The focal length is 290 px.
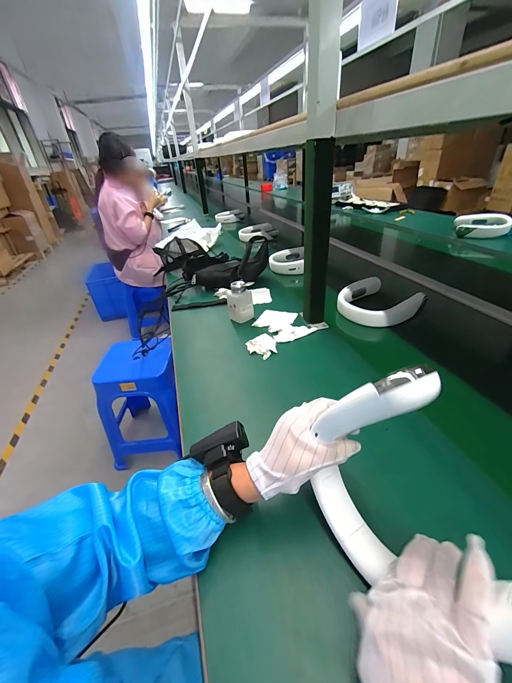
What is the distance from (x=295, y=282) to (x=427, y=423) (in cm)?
75.5

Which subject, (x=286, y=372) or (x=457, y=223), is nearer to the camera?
(x=286, y=372)

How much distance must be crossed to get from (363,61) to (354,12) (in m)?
0.29

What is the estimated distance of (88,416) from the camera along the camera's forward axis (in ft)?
5.55

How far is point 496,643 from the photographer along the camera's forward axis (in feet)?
0.61

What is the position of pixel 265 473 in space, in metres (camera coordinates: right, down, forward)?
(0.010, 0.140, 0.307)

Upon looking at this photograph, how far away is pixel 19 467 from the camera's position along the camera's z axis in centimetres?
145.7

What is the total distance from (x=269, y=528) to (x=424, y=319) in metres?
1.29

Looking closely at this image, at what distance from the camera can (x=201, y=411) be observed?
0.58 metres

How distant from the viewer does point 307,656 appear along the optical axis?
0.26 m

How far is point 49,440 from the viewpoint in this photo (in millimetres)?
1573

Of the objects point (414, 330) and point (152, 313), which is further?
point (152, 313)

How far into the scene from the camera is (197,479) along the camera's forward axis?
33.8 cm

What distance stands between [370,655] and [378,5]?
248.1 centimetres

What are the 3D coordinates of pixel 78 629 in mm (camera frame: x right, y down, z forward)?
(-173, 281, 282)

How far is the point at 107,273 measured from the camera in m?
2.38

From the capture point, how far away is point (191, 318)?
0.83 m

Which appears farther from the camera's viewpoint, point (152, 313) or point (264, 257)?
point (152, 313)

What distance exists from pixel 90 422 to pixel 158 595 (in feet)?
3.46

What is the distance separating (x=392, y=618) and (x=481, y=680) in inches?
2.08

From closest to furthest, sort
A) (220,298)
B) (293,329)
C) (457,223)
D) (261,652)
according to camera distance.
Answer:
(261,652) < (293,329) < (220,298) < (457,223)

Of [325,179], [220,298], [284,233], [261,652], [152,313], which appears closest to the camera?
[261,652]

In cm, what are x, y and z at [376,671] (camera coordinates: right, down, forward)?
(8.6, 23.6, 20.7)
